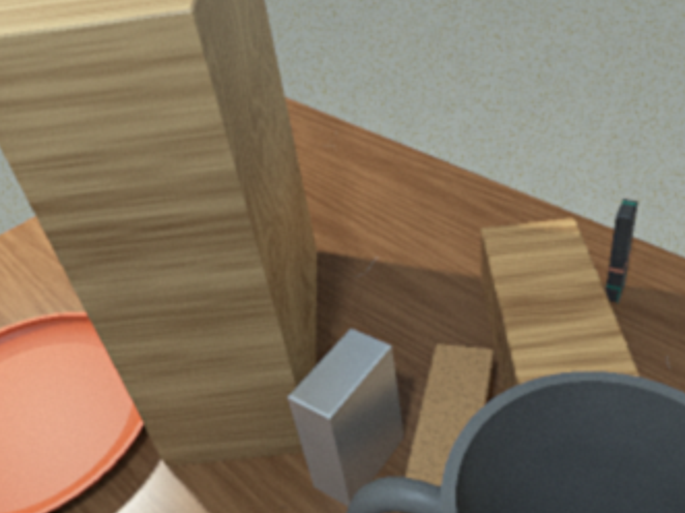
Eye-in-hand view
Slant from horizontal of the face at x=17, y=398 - 0°
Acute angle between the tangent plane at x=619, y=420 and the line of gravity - 2°
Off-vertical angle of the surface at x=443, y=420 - 90°
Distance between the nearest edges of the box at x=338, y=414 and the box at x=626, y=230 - 13.5 cm
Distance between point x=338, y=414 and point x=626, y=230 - 17.3 cm
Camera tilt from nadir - 51°
